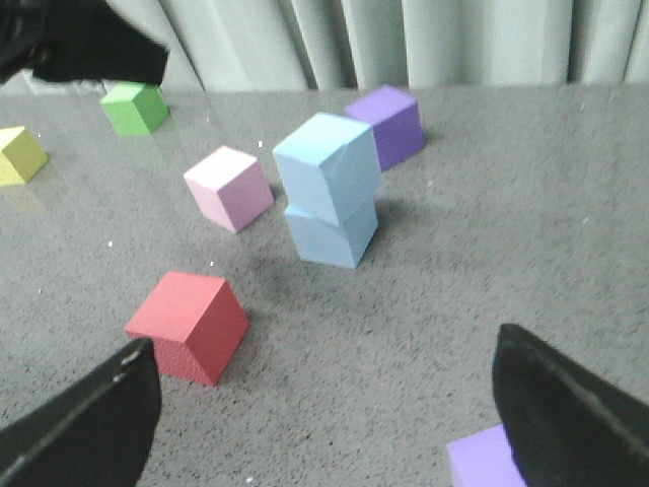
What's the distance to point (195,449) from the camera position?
Around 365 mm.

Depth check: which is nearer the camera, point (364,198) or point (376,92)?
It's point (364,198).

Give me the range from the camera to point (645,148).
Somewhere near 484 mm.

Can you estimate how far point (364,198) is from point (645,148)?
~285 mm

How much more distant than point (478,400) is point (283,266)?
144 mm more distance.

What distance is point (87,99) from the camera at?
946 mm.

